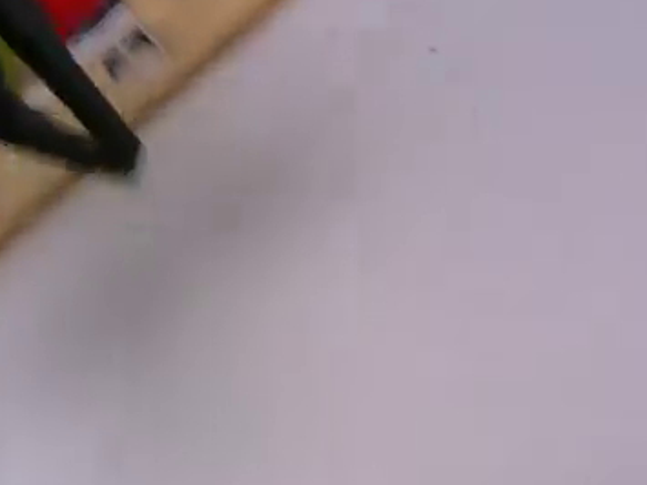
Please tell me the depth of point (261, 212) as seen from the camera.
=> Somewhere near 298mm.
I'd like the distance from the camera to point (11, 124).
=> It's roughly 216mm from the lens.
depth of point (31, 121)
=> About 215mm from the camera.
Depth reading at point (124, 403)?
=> The camera is 276mm from point (124, 403).
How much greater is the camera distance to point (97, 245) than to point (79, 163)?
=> I'd say 121mm.
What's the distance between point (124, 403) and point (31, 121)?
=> Roughly 118mm.
